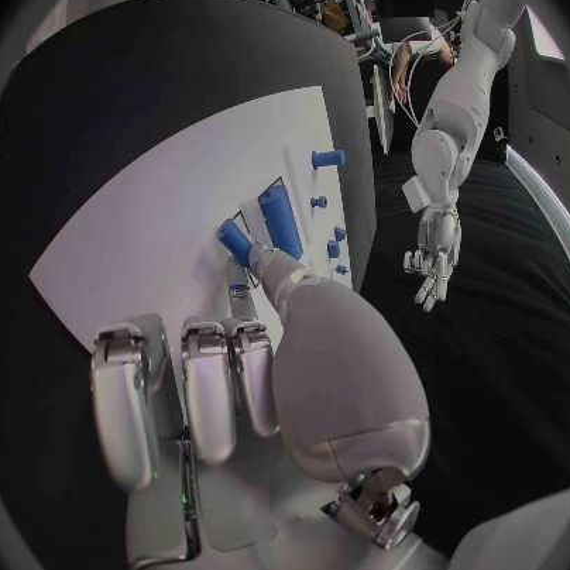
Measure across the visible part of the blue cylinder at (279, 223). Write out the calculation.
Physical size ~ 2.4 cm
Opposite edges: (267, 227), (293, 220)
Size in the image = sqrt((293 - 267)**2 + (227 - 220)**2) = 27 px
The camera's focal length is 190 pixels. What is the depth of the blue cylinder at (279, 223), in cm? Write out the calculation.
Depth = focal length * physical size / size in the image = 190 * 2.4 / 27 = 16.9 cm
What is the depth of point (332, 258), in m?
0.336
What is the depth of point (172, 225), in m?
0.112
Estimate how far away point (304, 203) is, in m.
0.234
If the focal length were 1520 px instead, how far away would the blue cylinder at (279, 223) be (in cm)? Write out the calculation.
Depth = focal length * physical size / size in the image = 1520 * 2.4 / 27 = 135.1 cm
